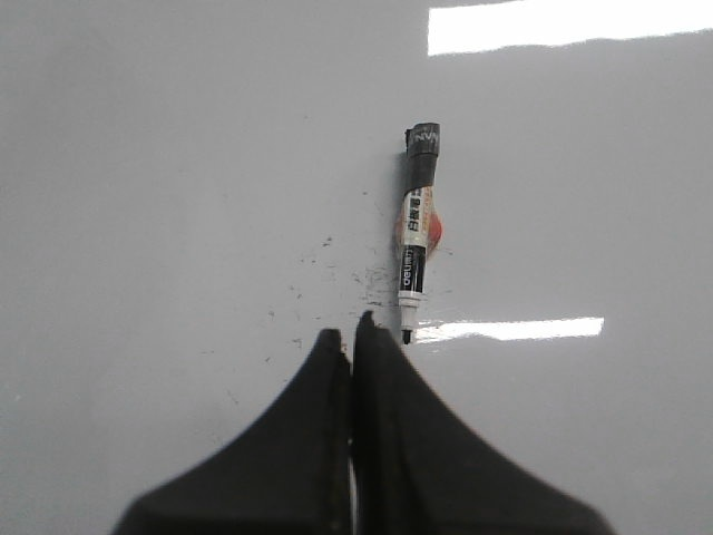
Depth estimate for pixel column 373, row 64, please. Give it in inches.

15.2 in

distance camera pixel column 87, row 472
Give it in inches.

13.1 in

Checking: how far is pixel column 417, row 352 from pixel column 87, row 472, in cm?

21.3 cm

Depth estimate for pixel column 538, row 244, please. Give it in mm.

354 mm

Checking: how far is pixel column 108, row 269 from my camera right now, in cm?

35.9 cm

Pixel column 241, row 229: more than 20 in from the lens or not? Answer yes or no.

no

